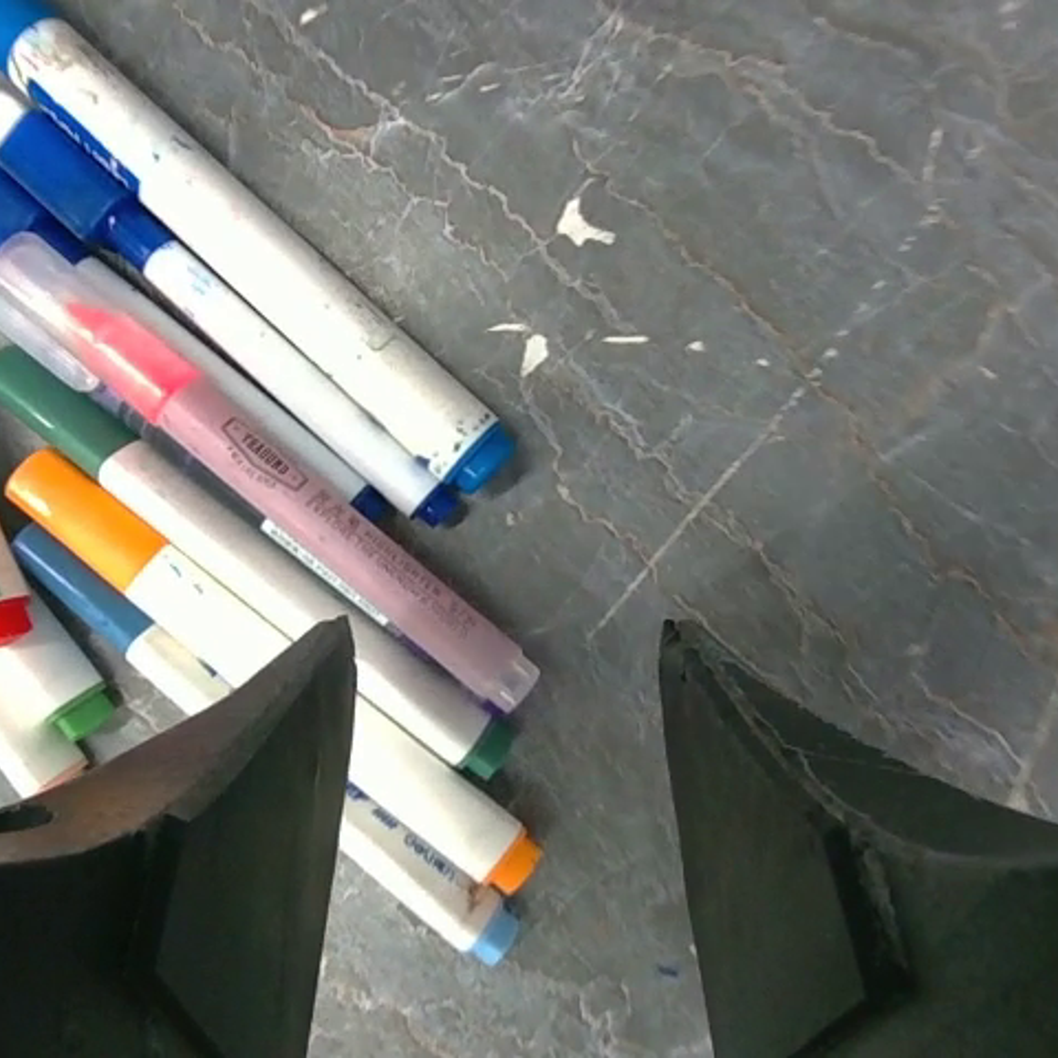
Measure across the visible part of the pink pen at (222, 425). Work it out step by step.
True size ≈ 12.1 cm
Opposite edges: (11, 238), (526, 694)
Size in pixels = √((526 − 11)² + (694 − 238)²) = 688 px
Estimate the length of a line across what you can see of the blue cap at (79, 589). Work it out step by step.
True size ≈ 3.0 cm
Opposite edges: (16, 534), (136, 638)
Size in pixels = √((136 − 16)² + (638 − 534)²) = 159 px
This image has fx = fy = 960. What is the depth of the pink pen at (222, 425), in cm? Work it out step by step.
Depth = focal length × true size ÷ size in pixels = 960 × 12.1 ÷ 688 = 16.9 cm
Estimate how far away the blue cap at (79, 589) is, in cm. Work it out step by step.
Depth = focal length × true size ÷ size in pixels = 960 × 3.0 ÷ 159 = 18.1 cm
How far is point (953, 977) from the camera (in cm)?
5.5
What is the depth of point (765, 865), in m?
0.085
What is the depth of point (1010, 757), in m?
0.182
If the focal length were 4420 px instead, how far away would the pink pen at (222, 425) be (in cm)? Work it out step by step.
Depth = focal length × true size ÷ size in pixels = 4420 × 12.1 ÷ 688 = 77.7 cm
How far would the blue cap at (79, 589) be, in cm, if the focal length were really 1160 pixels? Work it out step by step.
Depth = focal length × true size ÷ size in pixels = 1160 × 3.0 ÷ 159 = 21.9 cm
